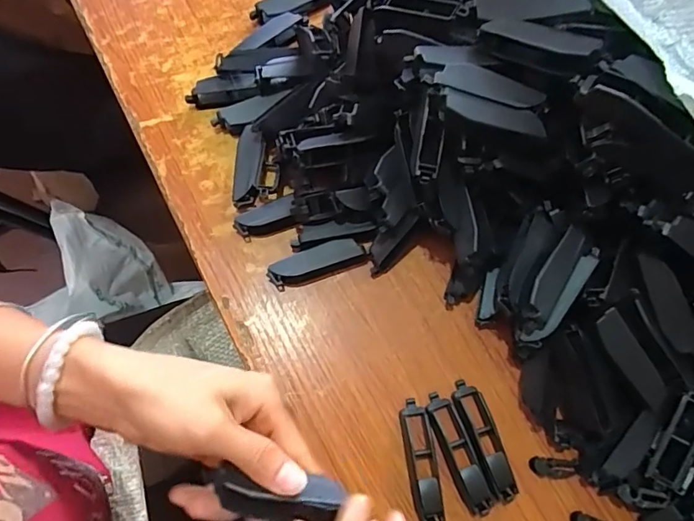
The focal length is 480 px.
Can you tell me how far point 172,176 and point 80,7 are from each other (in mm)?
188

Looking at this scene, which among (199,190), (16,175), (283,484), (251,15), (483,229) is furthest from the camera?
(16,175)

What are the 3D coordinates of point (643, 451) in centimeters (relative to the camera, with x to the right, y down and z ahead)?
(18.8, 12.1, 30.6)

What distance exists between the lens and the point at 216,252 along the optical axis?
36.3 centimetres

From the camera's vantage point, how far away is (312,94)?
363mm

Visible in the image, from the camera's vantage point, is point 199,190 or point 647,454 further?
point 199,190

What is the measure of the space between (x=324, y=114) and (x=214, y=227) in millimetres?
119

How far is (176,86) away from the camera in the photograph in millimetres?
405

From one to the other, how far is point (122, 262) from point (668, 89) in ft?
2.011

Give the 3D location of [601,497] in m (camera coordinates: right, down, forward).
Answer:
(0.170, 0.158, 0.322)

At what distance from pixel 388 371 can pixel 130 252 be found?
0.464 m

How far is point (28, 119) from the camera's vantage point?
20.62 inches

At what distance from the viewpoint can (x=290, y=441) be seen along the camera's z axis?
0.260m

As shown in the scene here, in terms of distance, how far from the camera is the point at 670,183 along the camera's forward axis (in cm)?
27.9

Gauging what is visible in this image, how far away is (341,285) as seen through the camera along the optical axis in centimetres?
36.0

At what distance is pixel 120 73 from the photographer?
0.405 metres

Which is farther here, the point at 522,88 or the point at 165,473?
the point at 165,473

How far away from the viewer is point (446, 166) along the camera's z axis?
320 millimetres

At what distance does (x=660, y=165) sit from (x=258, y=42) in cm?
30.9

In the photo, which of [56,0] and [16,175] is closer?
[56,0]

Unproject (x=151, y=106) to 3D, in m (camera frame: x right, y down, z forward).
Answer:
(-0.161, -0.128, 0.398)

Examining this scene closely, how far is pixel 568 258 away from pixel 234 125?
263 mm

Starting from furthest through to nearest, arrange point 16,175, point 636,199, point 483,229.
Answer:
point 16,175
point 483,229
point 636,199
